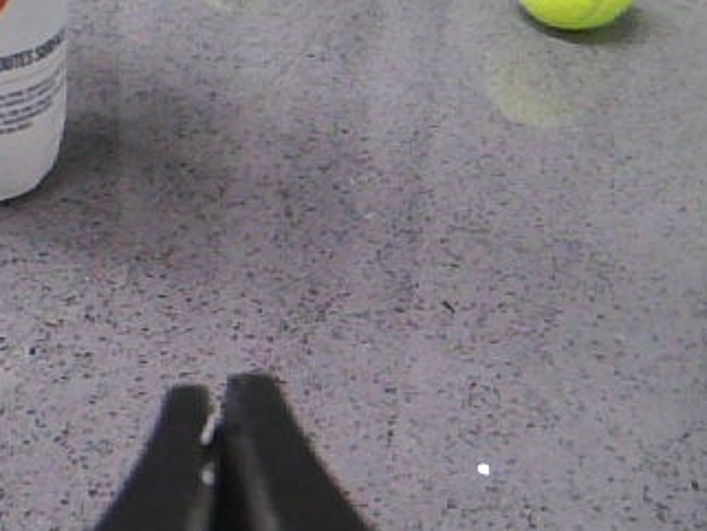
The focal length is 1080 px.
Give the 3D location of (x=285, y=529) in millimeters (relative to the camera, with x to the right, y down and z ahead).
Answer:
(-5, 20, 84)

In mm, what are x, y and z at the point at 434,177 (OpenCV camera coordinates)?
(35, -38, 477)

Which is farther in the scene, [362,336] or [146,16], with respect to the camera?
[146,16]

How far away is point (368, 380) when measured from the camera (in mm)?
375

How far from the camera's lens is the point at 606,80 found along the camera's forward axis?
0.572 metres

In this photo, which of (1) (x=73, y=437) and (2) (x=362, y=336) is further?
(2) (x=362, y=336)

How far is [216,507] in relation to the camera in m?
0.090

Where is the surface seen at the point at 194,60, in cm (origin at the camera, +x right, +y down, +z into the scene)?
(-7.7, -10.0, 51.9)

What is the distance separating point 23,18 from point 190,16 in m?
0.206

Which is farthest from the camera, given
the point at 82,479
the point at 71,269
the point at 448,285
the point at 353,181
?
the point at 353,181

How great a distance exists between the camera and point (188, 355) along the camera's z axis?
0.366 meters

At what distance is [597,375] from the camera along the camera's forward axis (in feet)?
1.309

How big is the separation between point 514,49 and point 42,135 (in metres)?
0.283

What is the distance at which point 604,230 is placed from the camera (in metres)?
0.468

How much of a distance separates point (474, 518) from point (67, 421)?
126 mm

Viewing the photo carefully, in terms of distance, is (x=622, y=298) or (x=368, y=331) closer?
(x=368, y=331)

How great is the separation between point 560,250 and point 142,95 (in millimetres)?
195

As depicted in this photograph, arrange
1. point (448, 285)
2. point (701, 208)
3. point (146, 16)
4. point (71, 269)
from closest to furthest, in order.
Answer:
point (71, 269), point (448, 285), point (701, 208), point (146, 16)

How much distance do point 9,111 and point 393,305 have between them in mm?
156

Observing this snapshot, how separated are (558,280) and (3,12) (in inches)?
9.14

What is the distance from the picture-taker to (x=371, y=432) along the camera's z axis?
35.7 cm

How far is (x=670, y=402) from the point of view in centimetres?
39.5

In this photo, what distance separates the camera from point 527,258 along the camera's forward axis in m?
0.444
